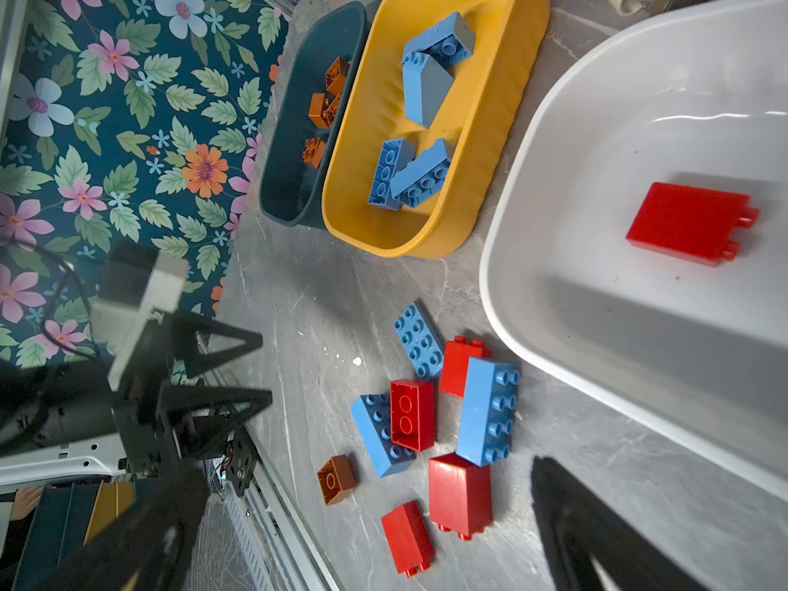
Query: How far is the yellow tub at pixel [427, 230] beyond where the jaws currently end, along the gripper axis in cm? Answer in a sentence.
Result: For the fingertips to be even with the yellow tub at pixel [427, 230], the arm must advance 16.5 centimeters.
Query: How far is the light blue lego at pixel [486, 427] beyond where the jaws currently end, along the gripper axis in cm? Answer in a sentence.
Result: For the fingertips to be even with the light blue lego at pixel [486, 427], the arm must advance 9.4 centimeters.
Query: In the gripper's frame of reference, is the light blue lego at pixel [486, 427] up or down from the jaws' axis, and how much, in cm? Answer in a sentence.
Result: The up/down offset of the light blue lego at pixel [486, 427] from the tool axis, in the end effector's frame, is 8.6 centimeters down.
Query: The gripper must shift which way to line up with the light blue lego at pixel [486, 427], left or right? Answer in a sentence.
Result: With the gripper as reference, the light blue lego at pixel [486, 427] sits to the right.
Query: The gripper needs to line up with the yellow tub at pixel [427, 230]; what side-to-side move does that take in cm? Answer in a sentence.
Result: The sideways correction needed to align the end effector with the yellow tub at pixel [427, 230] is 4.8 centimeters to the right.
